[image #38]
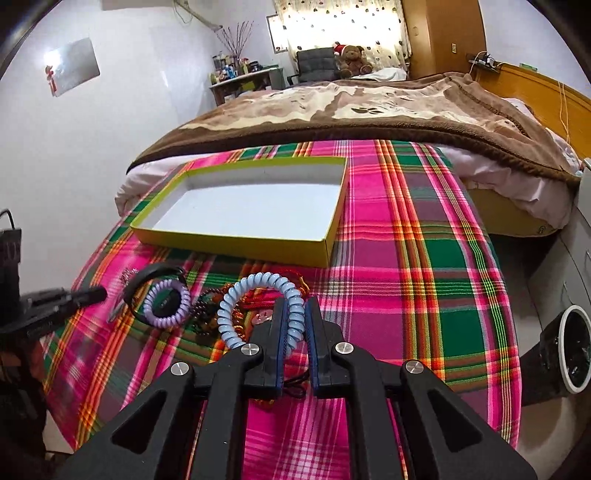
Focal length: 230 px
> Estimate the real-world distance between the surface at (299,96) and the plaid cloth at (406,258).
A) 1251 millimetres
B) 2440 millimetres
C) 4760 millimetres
A
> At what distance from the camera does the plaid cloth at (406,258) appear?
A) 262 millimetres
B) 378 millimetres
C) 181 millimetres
C
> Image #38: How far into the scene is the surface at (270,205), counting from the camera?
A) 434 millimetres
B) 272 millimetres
B
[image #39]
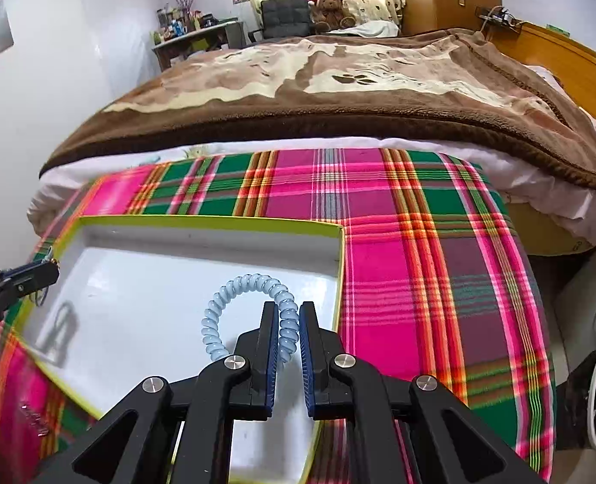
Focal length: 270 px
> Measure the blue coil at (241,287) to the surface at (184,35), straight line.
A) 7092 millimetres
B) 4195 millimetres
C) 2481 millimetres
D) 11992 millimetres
C
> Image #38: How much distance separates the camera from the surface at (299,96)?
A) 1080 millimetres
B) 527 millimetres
A
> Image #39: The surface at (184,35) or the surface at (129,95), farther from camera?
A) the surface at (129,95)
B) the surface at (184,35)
B
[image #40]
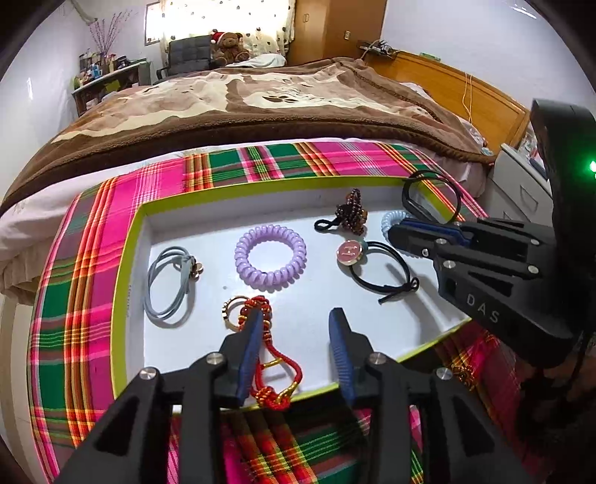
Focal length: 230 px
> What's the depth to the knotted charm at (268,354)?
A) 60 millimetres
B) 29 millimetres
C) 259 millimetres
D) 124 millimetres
D
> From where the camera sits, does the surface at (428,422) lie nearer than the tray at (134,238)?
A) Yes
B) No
A
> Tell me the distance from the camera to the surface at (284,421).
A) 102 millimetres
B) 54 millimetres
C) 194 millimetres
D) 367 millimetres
A
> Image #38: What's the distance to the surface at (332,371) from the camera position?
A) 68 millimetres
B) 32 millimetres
A
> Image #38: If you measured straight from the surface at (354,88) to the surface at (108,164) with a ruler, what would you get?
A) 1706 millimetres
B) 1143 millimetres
A
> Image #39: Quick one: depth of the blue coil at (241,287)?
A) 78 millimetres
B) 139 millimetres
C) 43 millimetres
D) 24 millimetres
B
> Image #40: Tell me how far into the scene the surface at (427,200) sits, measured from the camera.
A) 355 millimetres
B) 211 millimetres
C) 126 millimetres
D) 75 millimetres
B
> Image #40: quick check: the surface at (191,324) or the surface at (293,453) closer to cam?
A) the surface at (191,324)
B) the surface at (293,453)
B
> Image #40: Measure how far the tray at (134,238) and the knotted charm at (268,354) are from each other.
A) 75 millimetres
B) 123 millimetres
B
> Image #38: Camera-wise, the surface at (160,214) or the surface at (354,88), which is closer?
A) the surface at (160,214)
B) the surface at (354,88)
A
